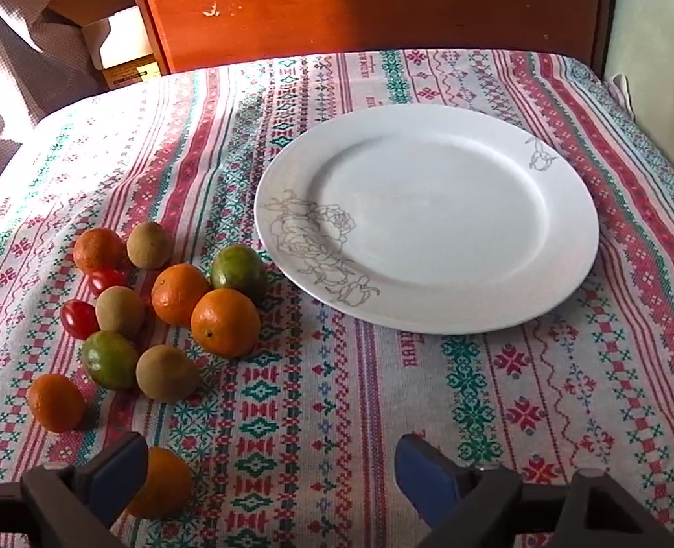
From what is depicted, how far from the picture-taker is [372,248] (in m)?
0.264

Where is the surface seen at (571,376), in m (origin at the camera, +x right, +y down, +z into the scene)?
(0.113, 0.045, 0.207)

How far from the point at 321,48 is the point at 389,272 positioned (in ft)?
0.920

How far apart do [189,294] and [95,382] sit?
0.064 m

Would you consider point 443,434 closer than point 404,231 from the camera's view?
Yes

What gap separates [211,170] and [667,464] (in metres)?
0.329

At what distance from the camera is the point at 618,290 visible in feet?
0.784

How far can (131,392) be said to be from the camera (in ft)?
0.707

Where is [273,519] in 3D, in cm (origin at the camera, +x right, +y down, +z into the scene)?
(-2.3, 9.3, 16.6)

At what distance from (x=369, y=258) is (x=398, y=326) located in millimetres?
55

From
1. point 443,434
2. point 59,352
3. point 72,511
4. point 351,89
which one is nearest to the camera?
point 72,511

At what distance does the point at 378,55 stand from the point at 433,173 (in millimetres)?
173

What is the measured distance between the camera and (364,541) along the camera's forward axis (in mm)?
160

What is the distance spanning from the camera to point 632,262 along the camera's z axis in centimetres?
24.3

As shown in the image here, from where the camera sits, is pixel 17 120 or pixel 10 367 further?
pixel 17 120

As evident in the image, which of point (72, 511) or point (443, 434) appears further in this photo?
point (443, 434)

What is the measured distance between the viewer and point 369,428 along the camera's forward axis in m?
0.198

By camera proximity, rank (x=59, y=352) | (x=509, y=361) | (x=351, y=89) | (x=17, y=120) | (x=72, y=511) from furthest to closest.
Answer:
(x=17, y=120) → (x=351, y=89) → (x=59, y=352) → (x=509, y=361) → (x=72, y=511)

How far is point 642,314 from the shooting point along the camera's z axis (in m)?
0.224

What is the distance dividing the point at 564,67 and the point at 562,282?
291 millimetres

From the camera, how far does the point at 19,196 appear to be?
1.139 feet

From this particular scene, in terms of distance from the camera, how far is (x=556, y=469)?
0.175 meters

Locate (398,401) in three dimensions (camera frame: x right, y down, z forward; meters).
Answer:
(0.028, 0.055, 0.204)
